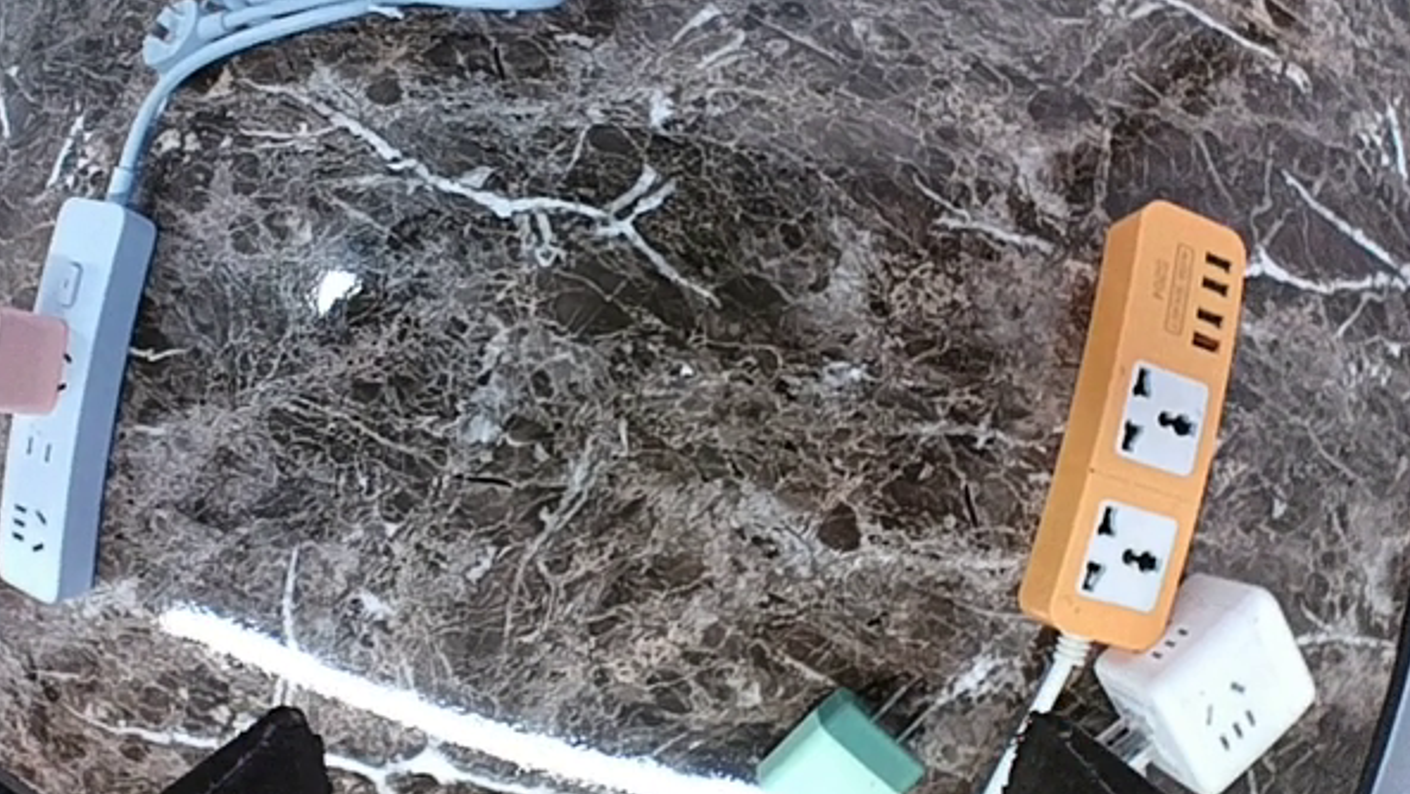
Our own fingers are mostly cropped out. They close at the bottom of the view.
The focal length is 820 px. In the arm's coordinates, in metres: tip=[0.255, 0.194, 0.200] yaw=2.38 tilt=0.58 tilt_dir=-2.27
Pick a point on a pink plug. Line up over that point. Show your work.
Pink plug: pixel (10, 353)
Spot straight below the gripper: (691, 572)
Offset right in the picture ≈ -0.261 m
Offset up in the picture ≈ 0.073 m
Picture right, in the arm's axes = (cos(yaw), sin(yaw)) = (cos(2.38), sin(2.38)) = (-0.724, 0.690)
Picture up, in the arm's axes = (-sin(yaw), cos(yaw)) = (-0.690, -0.724)
Move = offset right · picture right + offset up · picture up = -0.261 · (-0.724, 0.690) + 0.073 · (-0.690, -0.724) = (0.139, -0.233) m
Goal = tip + move = (0.255, 0.194) + (0.139, -0.233) = (0.394, -0.039) m
Distance to move = √(0.139² + (-0.233)²) = 0.271 m
Lined up before moving (within 0.02 m)? 0.271 ≥ 0.02, so no
